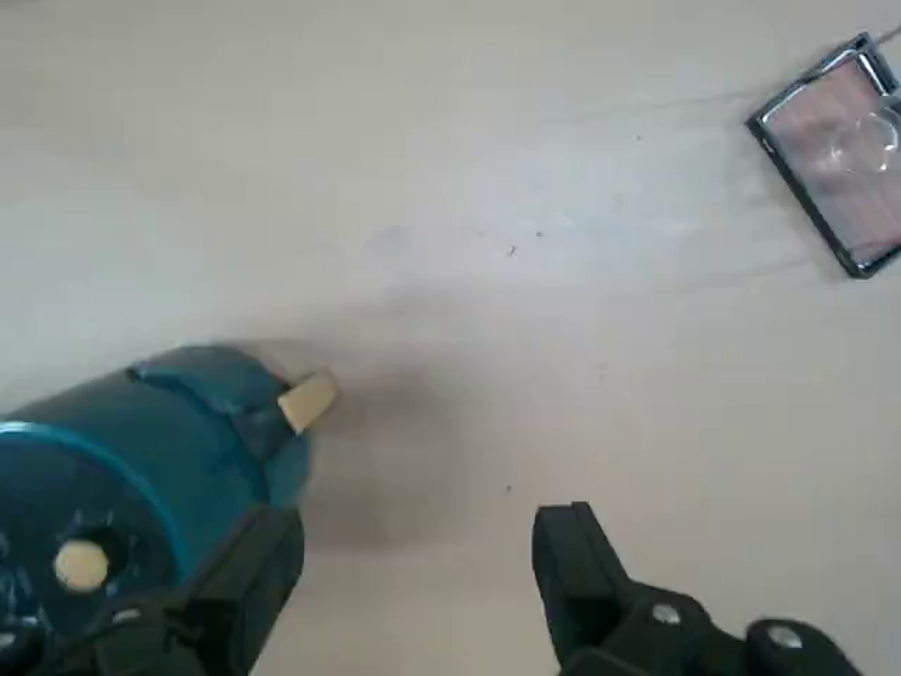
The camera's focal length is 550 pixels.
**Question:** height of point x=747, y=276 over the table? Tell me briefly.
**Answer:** Its height is 0.000 m.

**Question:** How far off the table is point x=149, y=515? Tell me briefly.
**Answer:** Its height is 0.256 m.

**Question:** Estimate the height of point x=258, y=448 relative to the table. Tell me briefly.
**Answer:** Its height is 0.126 m.

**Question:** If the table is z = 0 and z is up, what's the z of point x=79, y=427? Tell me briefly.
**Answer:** Its height is 0.243 m.

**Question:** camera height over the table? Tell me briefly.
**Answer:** The camera is at 0.585 m.

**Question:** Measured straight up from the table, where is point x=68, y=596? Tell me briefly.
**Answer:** Its height is 0.260 m.

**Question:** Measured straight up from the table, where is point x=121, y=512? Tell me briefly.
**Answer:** It's 0.257 m up.

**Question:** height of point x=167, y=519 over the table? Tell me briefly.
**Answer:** It's 0.255 m up.

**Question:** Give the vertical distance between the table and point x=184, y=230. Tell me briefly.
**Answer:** Its height is 0.000 m.

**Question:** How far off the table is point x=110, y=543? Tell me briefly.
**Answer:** It's 0.266 m up.

